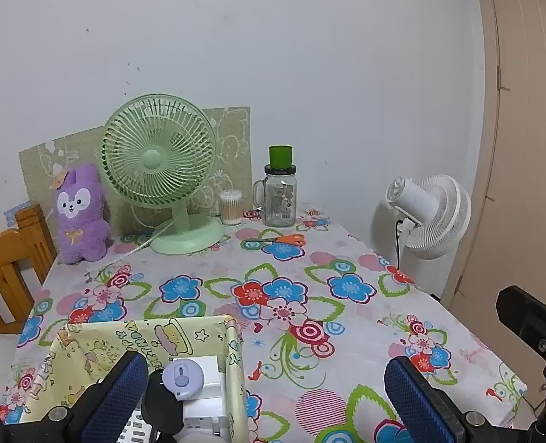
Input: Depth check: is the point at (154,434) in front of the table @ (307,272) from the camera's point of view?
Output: Yes.
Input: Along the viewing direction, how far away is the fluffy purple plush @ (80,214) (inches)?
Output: The camera is 20.7 inches from the fluffy purple plush @ (80,214).
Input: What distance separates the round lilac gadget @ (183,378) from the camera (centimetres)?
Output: Around 21.6 centimetres.
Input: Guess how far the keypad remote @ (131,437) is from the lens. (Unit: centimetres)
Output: 18.9 centimetres, roughly.
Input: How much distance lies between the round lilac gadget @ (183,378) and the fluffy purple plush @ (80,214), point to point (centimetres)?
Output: Looks like 48.9 centimetres.
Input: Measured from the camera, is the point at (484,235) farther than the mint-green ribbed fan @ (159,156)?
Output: Yes.
